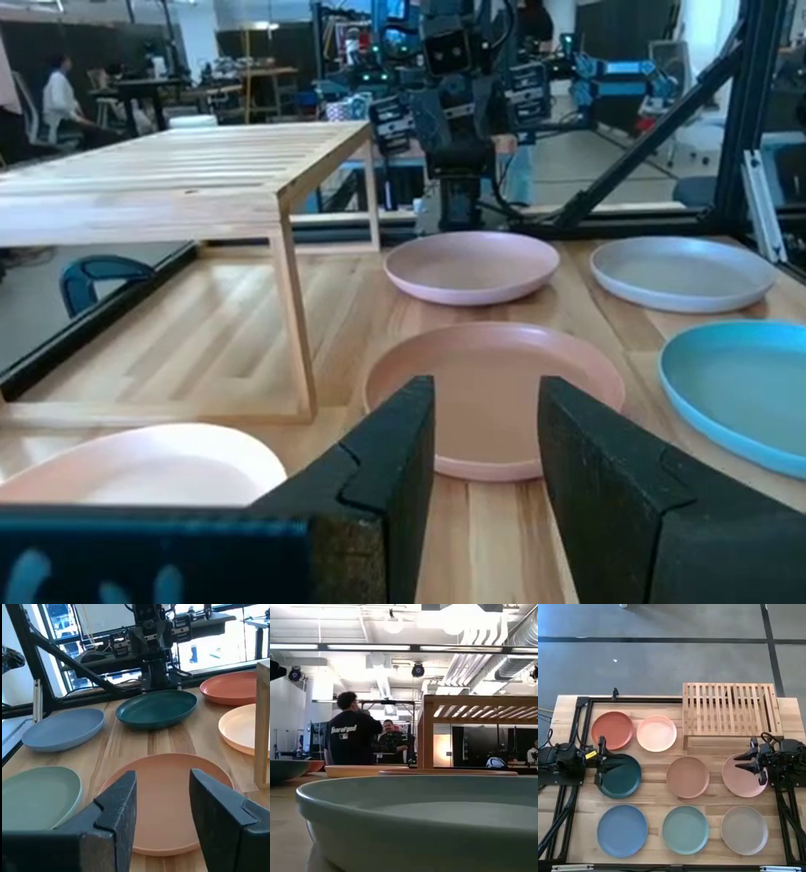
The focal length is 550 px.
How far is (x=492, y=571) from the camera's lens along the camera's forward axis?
0.27 metres

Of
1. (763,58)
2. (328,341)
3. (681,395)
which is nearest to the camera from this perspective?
(681,395)

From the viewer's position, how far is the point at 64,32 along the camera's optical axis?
4357 mm

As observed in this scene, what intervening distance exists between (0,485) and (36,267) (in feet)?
12.72

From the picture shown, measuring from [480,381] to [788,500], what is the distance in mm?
213

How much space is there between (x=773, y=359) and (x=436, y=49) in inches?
16.66

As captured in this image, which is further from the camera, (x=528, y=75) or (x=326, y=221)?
(x=326, y=221)

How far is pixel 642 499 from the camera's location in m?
0.06

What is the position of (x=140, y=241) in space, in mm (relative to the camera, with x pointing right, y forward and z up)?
(-162, 349, 38)

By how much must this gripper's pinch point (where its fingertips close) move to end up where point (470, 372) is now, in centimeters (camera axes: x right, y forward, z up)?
(3.7, 32.8, -3.8)

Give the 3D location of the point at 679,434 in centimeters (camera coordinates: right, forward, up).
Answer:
(18.3, 34.5, -8.8)

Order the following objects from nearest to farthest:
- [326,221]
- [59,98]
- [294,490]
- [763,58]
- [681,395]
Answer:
[294,490] < [681,395] < [763,58] < [326,221] < [59,98]

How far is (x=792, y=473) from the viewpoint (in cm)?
29.8

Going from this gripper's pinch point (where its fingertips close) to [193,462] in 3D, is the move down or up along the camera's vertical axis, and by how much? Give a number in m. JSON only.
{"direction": "down", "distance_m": 0.085}

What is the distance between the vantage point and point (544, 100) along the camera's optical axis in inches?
21.77

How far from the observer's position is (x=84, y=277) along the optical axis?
2.142 ft

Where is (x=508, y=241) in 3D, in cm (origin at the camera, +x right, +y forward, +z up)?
(13.4, 68.3, 7.8)

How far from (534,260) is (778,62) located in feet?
1.30

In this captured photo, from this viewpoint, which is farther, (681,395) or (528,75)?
(528,75)

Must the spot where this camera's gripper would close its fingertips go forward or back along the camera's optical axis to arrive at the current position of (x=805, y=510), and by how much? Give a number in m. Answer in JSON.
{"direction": "forward", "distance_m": 0.170}

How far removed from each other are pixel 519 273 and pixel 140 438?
0.42m

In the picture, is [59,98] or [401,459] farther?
[59,98]

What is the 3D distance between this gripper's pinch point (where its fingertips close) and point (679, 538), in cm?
5.5

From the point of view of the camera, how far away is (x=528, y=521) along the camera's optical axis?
29.4 centimetres

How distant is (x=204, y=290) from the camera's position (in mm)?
659

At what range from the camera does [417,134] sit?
56.4 cm

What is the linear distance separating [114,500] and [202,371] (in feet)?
0.50
